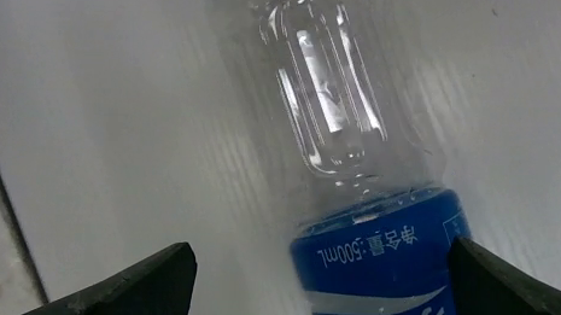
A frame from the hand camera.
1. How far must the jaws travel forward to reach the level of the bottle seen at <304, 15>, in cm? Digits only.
11.0
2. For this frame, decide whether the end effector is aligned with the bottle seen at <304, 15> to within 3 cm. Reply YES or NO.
YES
